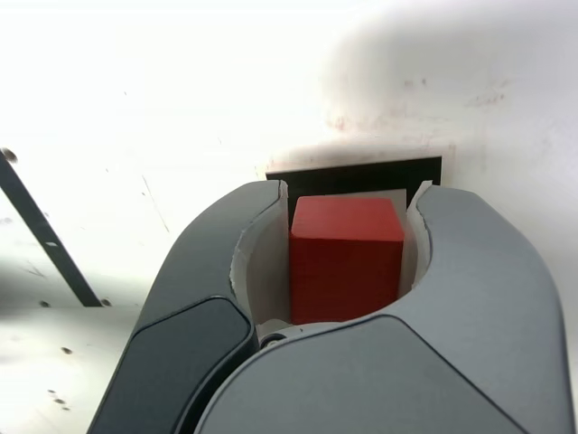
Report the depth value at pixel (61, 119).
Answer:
approximately 0.207 meters
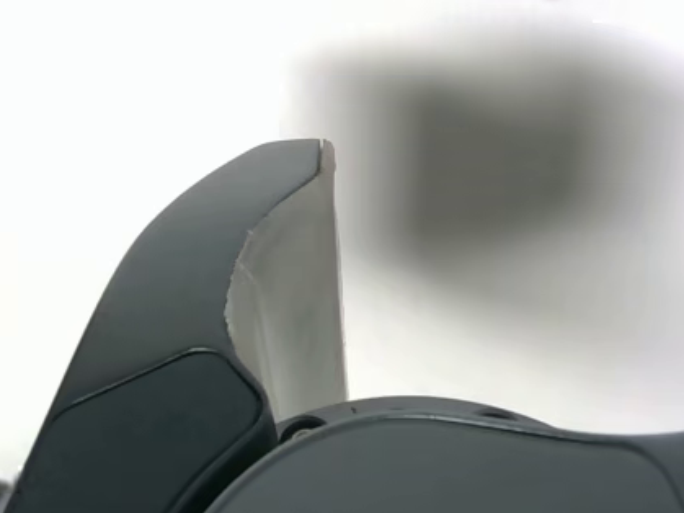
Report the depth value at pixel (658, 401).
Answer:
approximately 0.299 meters
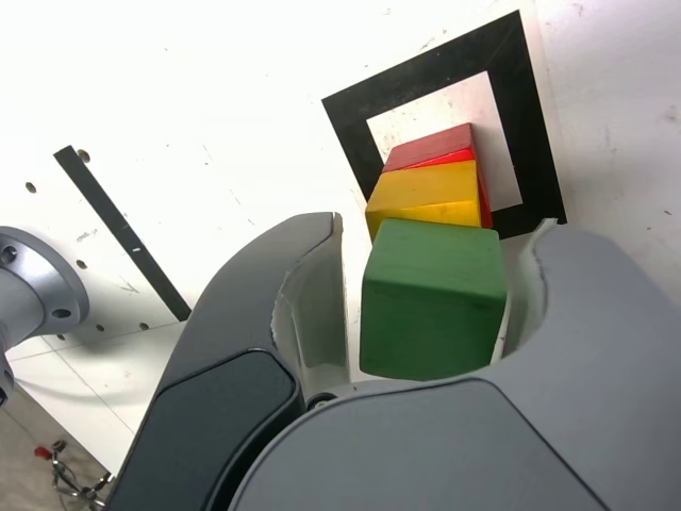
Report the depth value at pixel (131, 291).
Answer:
approximately 0.331 meters
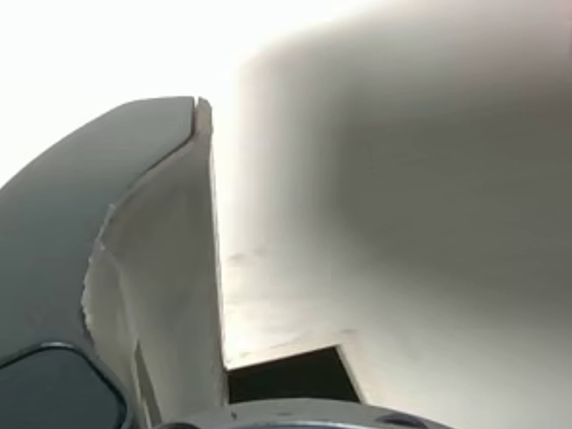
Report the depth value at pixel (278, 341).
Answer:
approximately 0.245 meters
